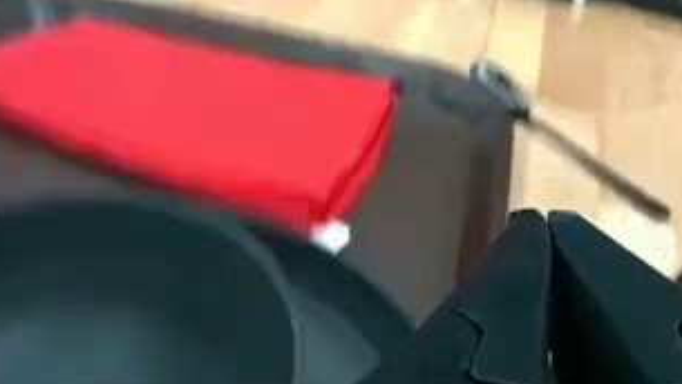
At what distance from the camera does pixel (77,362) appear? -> The estimated depth of pixel (77,362) from the camera is 0.290 m.
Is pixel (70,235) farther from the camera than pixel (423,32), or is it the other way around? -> Seen from the camera, of pixel (70,235) and pixel (423,32) the further one is pixel (423,32).
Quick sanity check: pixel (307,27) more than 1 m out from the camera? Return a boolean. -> False
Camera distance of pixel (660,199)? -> Along the camera's viewing axis, pixel (660,199) is 0.454 m out.
